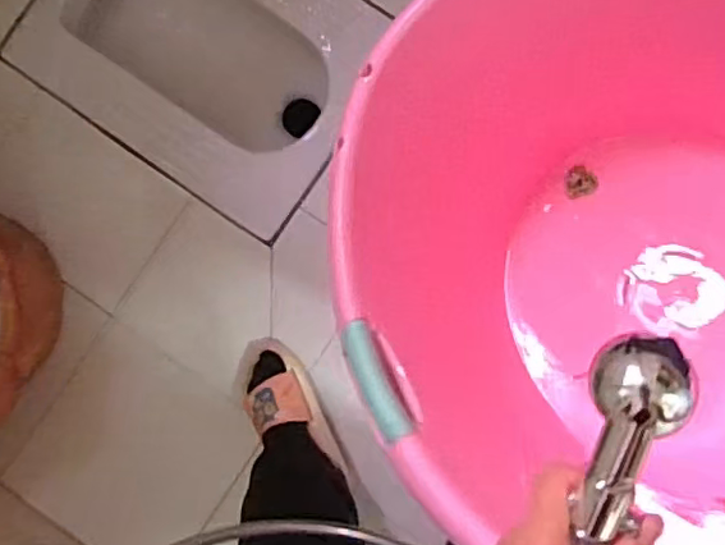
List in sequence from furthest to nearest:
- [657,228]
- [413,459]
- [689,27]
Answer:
1. [657,228]
2. [689,27]
3. [413,459]

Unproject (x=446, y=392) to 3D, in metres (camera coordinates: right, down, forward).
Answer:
(0.122, 0.168, 1.053)

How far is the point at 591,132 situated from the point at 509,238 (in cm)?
18.9

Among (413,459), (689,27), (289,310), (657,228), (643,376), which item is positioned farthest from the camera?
(289,310)

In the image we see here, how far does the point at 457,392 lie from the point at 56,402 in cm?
62.3

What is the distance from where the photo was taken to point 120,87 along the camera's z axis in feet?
3.744

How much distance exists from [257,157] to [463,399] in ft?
1.599

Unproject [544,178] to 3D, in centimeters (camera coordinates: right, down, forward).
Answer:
(25.9, -13.6, 100.3)

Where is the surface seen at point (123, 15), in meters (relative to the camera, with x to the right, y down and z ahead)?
(-0.395, -0.425, 1.139)

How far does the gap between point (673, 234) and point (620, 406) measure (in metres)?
0.673

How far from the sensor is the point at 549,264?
102.7 cm

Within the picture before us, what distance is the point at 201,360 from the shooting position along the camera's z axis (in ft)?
3.738

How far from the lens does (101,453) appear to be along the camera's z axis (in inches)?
46.32

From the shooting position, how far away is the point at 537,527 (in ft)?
1.230

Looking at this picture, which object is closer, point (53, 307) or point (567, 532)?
point (567, 532)

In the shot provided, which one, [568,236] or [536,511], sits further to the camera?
[568,236]

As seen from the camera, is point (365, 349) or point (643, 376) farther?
point (365, 349)

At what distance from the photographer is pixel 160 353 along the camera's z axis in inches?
45.04

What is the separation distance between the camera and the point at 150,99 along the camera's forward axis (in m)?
1.150

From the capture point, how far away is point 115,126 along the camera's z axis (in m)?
1.137

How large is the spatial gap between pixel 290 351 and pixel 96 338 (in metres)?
0.309

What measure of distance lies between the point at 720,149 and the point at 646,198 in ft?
0.373

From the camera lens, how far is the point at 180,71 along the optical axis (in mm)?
1159
